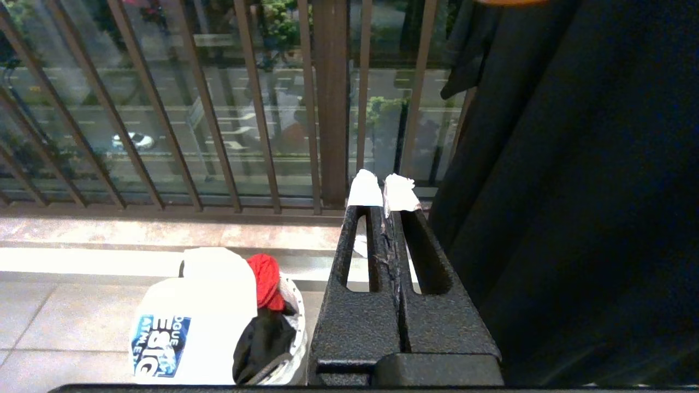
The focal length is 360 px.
How much is the width of the black garment at (268, 334)?
Answer:
14.6 centimeters.
Where along the depth axis is the black garment at (268, 334), counting from the camera?
Answer:
84.6 centimeters.
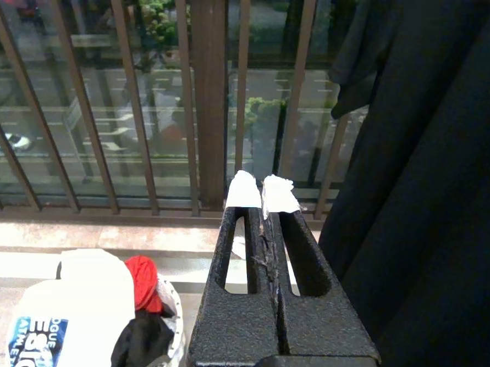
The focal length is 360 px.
Where along the depth axis is the black garment at (146, 338), counting from the camera?
Answer:
84.3 centimeters.
